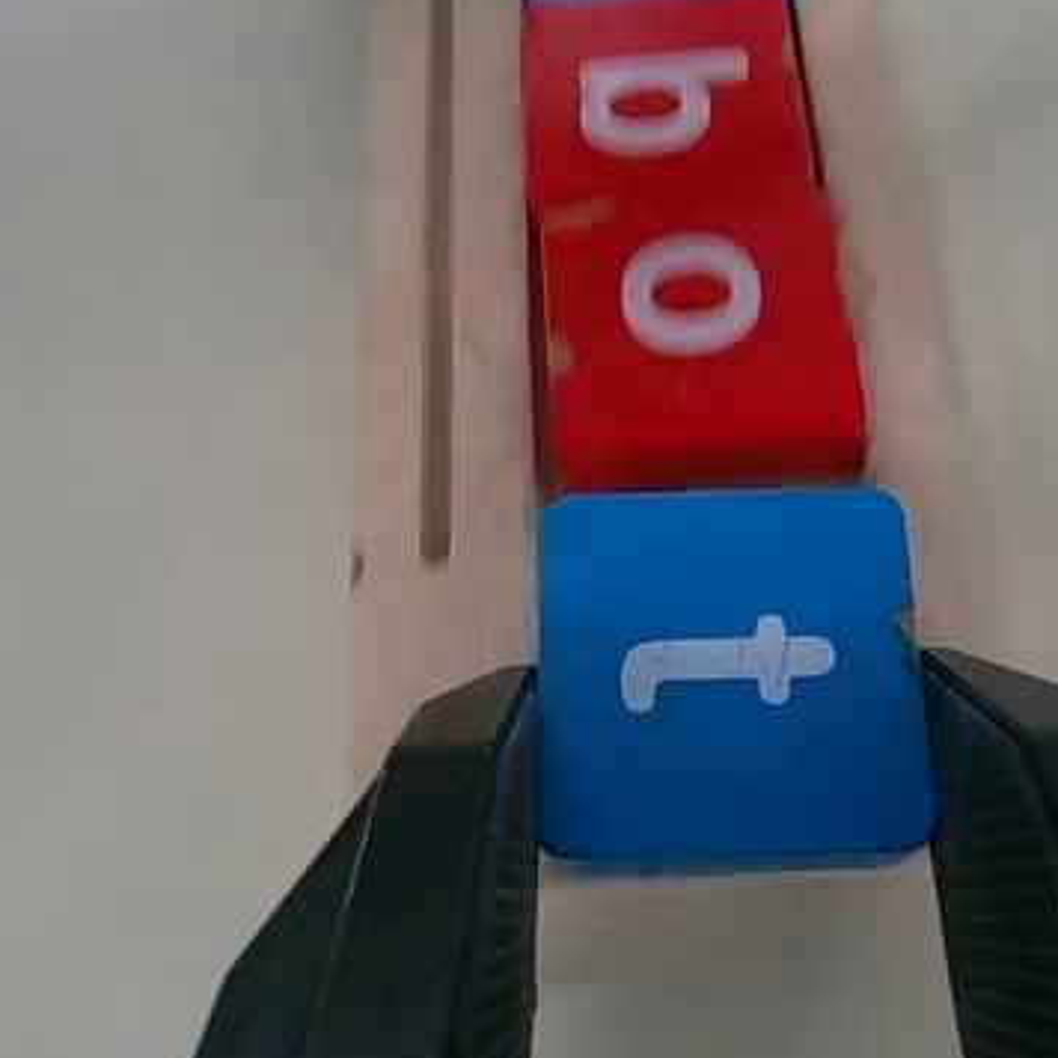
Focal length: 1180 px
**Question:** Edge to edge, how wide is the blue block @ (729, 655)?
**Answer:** ~3.1 centimeters.

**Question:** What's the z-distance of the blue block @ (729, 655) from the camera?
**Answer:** ~9.5 centimeters.

